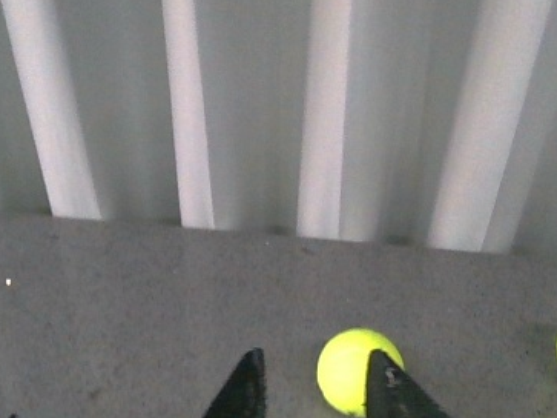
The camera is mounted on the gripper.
the spot at (56, 295) depth (cm) = 59
more distant of the spot at (530, 281) / the spot at (169, 358) = spot at (530, 281)
the spot at (367, 16) distance to camera (cm) = 55
